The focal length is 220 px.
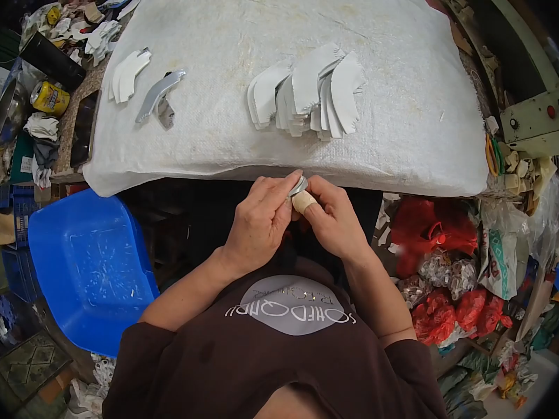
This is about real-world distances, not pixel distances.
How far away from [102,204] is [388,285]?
76.9 cm

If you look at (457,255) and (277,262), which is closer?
(277,262)

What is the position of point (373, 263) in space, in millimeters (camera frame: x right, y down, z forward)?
(112, 64, 234)

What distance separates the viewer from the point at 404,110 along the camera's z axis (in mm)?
319

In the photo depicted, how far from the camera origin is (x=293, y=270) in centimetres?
37.0

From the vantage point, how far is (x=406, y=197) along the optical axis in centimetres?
100.3

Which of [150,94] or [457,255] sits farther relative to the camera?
[457,255]

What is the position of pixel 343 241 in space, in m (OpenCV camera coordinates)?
(0.068, 0.034, 0.219)

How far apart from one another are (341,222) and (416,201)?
3.042 feet

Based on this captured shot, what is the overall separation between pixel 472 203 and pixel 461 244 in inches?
8.18

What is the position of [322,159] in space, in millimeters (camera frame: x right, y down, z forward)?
(64, -74, 311)

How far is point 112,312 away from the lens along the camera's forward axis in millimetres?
541

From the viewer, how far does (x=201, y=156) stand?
30.2 centimetres

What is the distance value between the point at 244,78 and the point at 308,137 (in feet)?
0.488

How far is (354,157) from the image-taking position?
0.315m

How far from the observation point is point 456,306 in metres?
0.742

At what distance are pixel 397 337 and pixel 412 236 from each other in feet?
2.272

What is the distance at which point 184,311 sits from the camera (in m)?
0.229

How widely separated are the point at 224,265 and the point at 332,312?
0.141 m

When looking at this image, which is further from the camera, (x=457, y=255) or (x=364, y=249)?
(x=457, y=255)

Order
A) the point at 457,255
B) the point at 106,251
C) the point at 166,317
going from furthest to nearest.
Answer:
the point at 457,255 > the point at 106,251 > the point at 166,317

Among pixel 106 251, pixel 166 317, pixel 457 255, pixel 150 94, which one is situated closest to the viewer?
pixel 166 317

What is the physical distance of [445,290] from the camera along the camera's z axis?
810 millimetres
